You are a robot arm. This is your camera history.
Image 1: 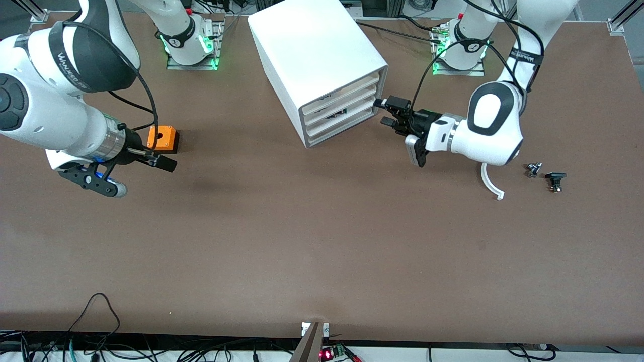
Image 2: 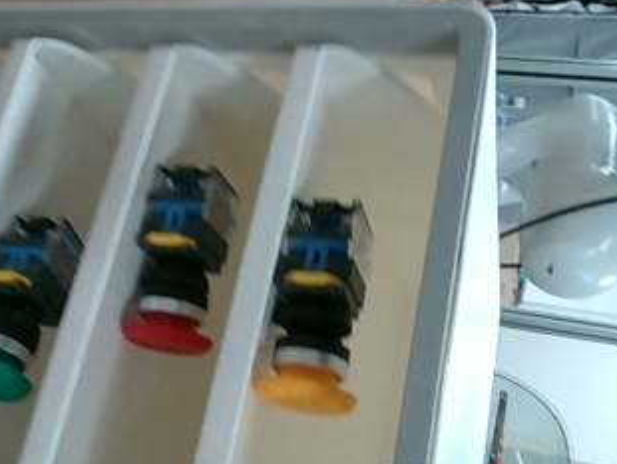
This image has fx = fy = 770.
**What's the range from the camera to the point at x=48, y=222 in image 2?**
34 cm, roughly.

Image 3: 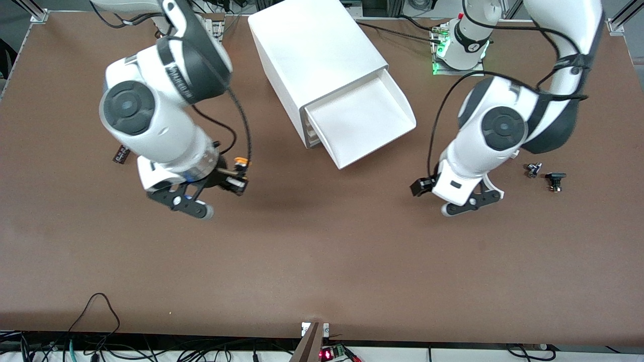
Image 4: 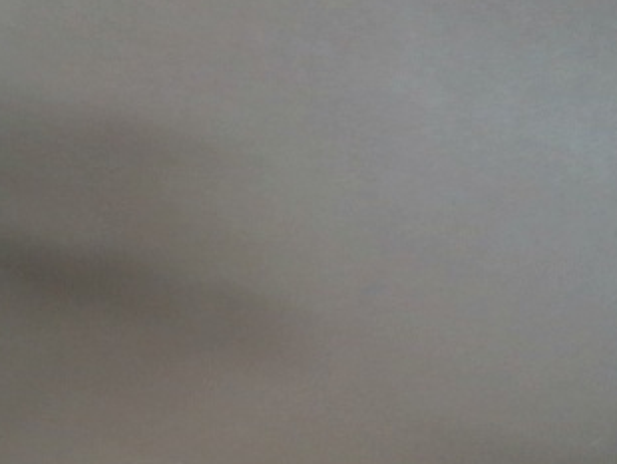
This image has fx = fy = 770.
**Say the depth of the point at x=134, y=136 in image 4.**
The depth is 36 cm.

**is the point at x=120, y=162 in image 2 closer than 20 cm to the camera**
No.

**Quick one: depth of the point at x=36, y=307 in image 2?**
Around 32 cm.

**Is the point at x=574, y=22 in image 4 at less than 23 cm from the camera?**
No.

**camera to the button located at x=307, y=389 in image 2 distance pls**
Its depth is about 27 cm.

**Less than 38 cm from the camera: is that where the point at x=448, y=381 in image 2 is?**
Yes.

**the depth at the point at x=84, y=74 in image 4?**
About 36 cm.

